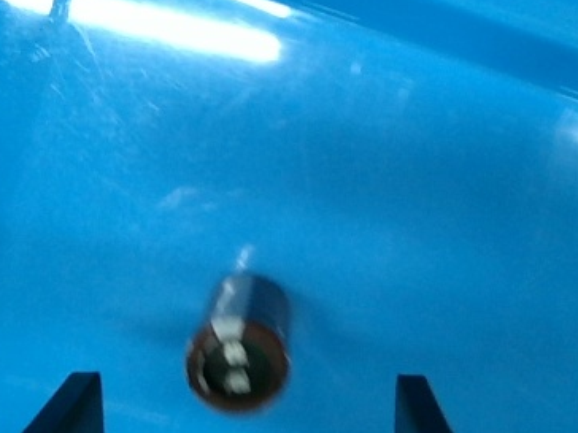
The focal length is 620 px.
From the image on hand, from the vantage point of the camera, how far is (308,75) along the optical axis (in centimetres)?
20.1

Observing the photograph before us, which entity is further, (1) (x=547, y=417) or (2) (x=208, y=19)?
(1) (x=547, y=417)

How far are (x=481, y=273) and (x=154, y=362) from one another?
0.120 m

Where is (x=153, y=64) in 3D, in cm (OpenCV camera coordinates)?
(-4.5, -5.1, 20.1)

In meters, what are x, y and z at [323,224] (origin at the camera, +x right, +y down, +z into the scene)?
(0.012, 0.003, 0.211)

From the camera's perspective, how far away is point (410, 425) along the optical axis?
137 millimetres

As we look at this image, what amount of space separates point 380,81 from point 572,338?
0.113 metres

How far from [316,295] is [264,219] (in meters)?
0.033

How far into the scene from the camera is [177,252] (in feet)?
0.704

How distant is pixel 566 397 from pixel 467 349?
0.040 m

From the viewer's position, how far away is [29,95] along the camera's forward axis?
20.4 cm

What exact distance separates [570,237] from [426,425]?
11.1cm

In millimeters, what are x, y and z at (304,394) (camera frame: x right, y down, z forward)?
(5, 64, 225)

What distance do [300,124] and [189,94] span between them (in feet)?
0.126

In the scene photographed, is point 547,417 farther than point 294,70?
Yes

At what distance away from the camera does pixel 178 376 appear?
22.4 centimetres

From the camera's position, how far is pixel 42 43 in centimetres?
20.0

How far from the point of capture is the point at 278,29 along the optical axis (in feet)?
0.650

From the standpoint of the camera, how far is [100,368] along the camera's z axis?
224 millimetres

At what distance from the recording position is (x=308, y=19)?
197 millimetres
